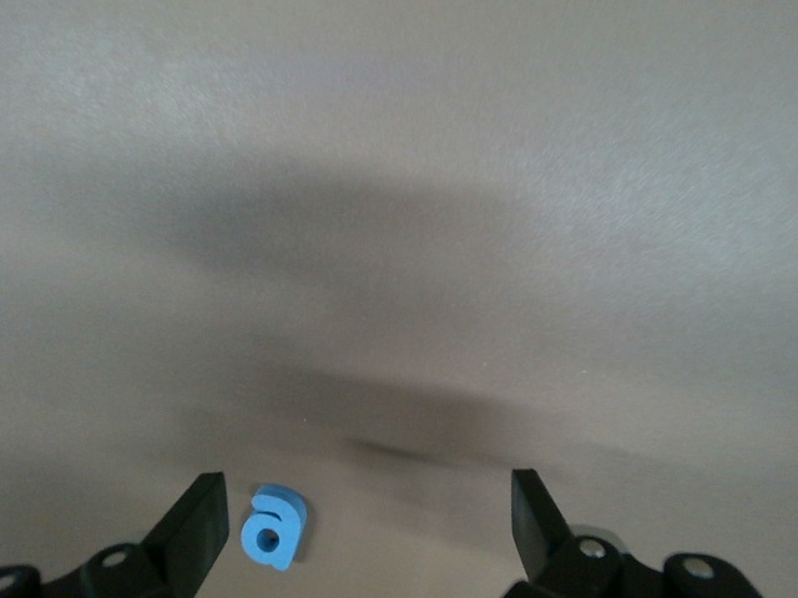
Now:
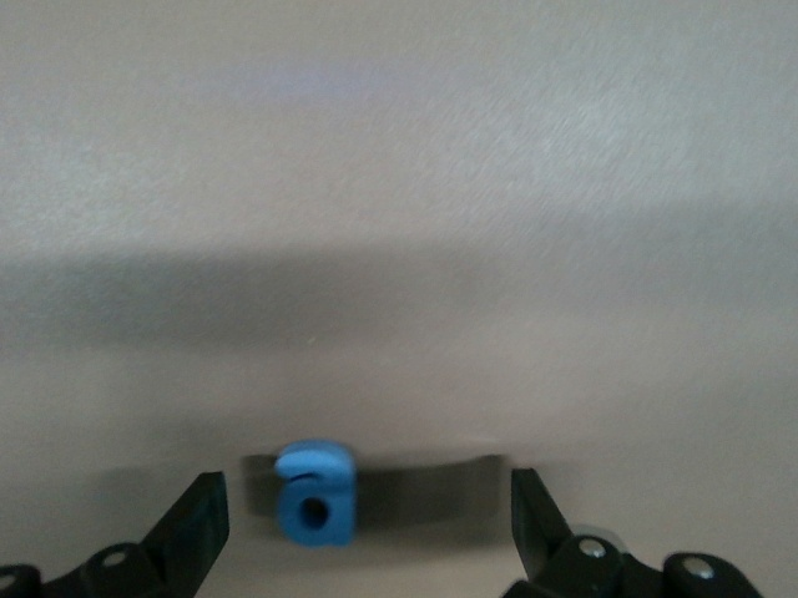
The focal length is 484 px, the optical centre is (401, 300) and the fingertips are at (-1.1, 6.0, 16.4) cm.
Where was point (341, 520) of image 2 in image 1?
[286, 550]
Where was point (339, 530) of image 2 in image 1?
[283, 556]
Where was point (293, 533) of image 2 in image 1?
[249, 549]
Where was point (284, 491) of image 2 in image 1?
[251, 519]
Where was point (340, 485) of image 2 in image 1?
[291, 528]
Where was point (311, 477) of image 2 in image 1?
[272, 515]
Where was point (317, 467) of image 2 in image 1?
[279, 511]
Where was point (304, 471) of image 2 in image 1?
[269, 510]
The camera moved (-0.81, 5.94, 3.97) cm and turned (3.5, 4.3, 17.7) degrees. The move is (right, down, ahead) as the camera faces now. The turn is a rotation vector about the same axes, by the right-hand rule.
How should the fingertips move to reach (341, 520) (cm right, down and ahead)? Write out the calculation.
Match in image 1: (286, 550)
Lens distortion: small
With the camera's turn undone = (286, 550) rotated by (-3.5, -4.3, -17.7) degrees = (334, 623)
Parallax in y = 623 − 520 = 103 px
Pixels from centre = 623 − 300 = 323 px
Depth = (focal length × move down − pixels from centre × move ahead) / parallax = (484 × 5.94 − 323 × 3.97) / 103 = (2874.96 − 1282.31) / 103 = 1592.65 / 103 = 15.5 cm
Right of the camera = (x − centre x) × depth / focal length = (341 − 401) × 15.5 / 484 = -1.9 cm
Down from the camera = (y − centre y) × depth / focal length = (520 − 300) × 15.5 / 484 = 7.0 cm
Offset = (right, down, depth) − fingertips = (-1.9, 7.0, 15.5) − (-1.1, 6.0, 16.4) = (-0.8, 1.0, -0.9) cm
If I closed now, would that point be between the fingertips? yes
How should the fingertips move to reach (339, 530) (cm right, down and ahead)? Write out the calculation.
Match in image 1: (283, 556)
Lens distortion: small
With the camera's turn undone = (283, 556) rotated by (-3.5, -4.3, -17.7) degrees = (333, 630)
Parallax in y = 630 − 530 = 100 px
Pixels from centre = 630 − 300 = 330 px
Depth = (focal length × move down − pixels from centre × move ahead) / parallax = (484 × 5.94 − 330 × 3.97) / 100 = (2874.96 − 1310.1) / 100 = 1564.86 / 100 = 15.6 cm
Right of the camera = (x − centre x) × depth / focal length = (339 − 401) × 15.6 / 484 = -2.0 cm
Down from the camera = (y − centre y) × depth / focal length = (530 − 300) × 15.6 / 484 = 7.4 cm
Offset = (right, down, depth) − fingertips = (-2.0, 7.4, 15.6) − (-1.1, 6.0, 16.4) = (-0.9, 1.4, -0.8) cm
If I closed now, would that point be between the fingertips? maybe
